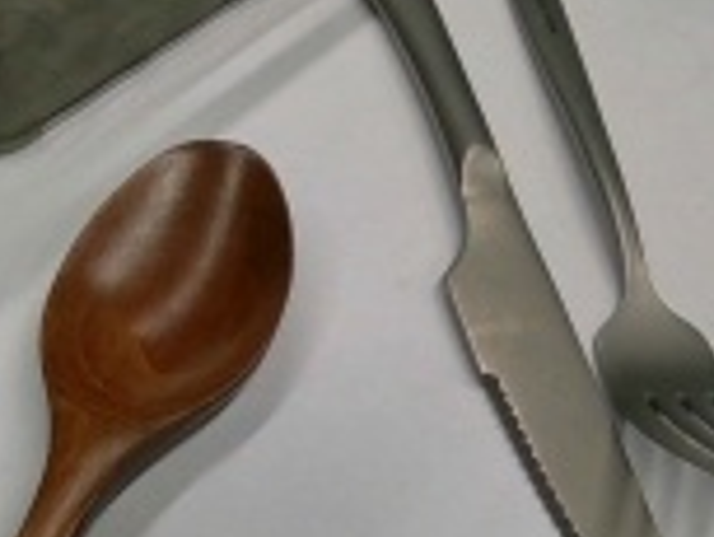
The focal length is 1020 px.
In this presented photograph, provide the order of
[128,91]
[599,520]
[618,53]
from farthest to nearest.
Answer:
[618,53] > [128,91] > [599,520]

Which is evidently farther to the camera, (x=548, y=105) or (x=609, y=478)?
(x=548, y=105)

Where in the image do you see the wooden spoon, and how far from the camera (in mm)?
(77, 459), 157 mm

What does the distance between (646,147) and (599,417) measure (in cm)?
8.7

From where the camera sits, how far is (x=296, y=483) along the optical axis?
16.8 cm

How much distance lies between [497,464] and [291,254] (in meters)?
0.056

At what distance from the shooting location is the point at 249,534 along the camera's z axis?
16.0 cm

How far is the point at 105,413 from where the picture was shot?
163 millimetres

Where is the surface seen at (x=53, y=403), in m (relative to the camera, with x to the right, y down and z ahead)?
(-0.049, 0.022, 0.165)

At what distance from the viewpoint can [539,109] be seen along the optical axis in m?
0.249

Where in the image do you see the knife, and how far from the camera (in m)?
(553, 408), 0.179 m

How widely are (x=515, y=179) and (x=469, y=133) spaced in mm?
15

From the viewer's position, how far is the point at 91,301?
0.176 metres

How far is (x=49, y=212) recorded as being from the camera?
0.700 ft

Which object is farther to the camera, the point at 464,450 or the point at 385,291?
the point at 385,291

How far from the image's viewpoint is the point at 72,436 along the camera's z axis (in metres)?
0.160

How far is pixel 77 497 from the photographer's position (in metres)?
0.153

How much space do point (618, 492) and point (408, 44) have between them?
0.441ft

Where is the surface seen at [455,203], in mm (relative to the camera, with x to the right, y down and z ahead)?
(21, -14, 222)
